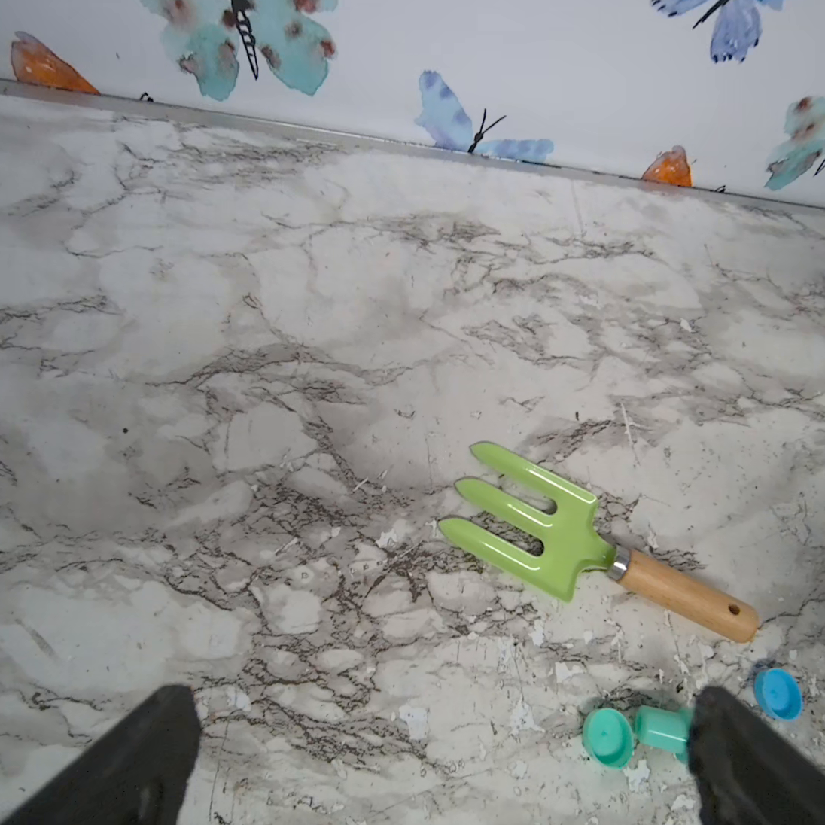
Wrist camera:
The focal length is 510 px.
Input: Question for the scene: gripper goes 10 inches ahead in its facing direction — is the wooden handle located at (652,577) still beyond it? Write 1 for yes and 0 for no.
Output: 0
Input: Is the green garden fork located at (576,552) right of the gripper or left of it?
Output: right
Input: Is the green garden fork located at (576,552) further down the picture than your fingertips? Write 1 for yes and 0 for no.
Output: 0
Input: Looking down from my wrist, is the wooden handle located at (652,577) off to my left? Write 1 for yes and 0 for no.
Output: 0
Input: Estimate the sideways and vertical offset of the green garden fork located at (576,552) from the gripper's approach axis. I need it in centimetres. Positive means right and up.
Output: +8.7, -12.2
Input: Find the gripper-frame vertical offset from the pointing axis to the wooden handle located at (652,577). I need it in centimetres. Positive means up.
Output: -12.4
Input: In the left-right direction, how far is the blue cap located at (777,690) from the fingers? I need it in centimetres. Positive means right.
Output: +20.7
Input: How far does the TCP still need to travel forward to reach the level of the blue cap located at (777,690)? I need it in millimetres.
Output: 142
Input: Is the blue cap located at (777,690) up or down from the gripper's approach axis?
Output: down
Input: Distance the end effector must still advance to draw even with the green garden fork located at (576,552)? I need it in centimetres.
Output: 18.2
